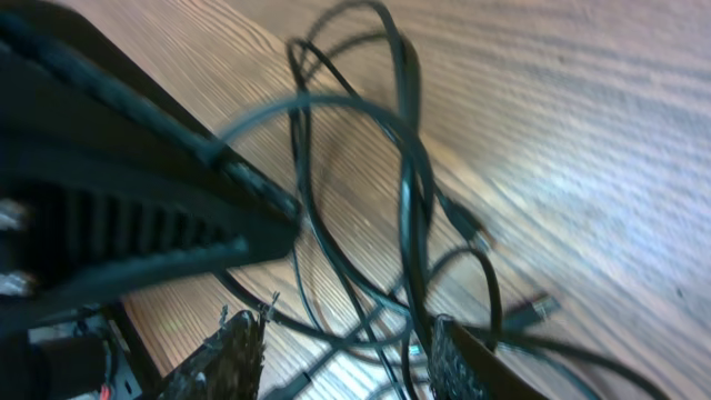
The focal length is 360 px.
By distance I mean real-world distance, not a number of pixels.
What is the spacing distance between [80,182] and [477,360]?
3.28 inches

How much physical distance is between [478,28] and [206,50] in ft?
1.004

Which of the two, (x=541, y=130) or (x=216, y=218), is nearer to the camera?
(x=216, y=218)

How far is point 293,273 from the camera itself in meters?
0.323

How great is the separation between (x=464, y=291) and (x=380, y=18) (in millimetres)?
233

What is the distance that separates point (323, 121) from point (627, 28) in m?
0.225

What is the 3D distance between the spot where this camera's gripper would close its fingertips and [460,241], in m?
0.180

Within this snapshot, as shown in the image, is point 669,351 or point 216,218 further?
point 669,351

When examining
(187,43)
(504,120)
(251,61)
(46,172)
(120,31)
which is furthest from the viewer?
(120,31)

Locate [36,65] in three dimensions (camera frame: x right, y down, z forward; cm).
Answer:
(-6.6, -2.8, 7.5)

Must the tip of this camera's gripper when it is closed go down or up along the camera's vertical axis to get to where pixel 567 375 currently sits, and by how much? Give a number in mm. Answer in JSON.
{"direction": "down", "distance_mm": 73}

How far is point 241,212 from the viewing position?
0.294 feet

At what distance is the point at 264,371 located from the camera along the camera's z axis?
0.328 meters

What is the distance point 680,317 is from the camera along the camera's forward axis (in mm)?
197

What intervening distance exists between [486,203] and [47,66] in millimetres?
239

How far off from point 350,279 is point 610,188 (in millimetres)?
190

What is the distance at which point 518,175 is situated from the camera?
244mm

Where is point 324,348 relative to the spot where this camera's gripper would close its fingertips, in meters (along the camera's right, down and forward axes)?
(-0.023, 0.090, 0.206)

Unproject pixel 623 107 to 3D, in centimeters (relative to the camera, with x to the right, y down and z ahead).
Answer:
(16.6, -5.6, 22.0)

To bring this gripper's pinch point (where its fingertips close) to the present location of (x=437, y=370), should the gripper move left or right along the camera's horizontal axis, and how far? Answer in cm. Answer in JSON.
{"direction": "right", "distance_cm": 2.1}

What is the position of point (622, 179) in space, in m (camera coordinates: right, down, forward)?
(0.163, -0.011, 0.216)

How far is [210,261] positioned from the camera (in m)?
0.098

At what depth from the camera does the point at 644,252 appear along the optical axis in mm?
207

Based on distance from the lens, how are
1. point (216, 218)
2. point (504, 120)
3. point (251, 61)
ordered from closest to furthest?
point (216, 218)
point (504, 120)
point (251, 61)

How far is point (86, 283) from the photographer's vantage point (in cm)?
8.8

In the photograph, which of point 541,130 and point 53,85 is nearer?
point 53,85

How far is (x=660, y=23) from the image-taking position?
0.707 feet
